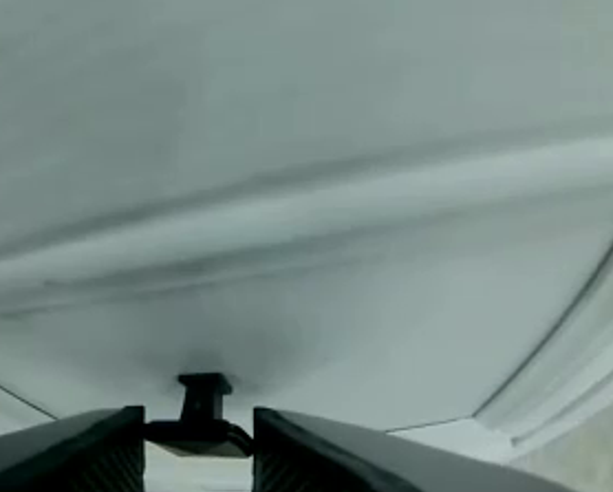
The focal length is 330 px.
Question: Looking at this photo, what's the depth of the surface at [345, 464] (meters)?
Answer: 0.074 metres

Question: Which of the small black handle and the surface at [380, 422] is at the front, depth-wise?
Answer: the small black handle

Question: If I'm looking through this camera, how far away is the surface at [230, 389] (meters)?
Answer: 0.112 metres

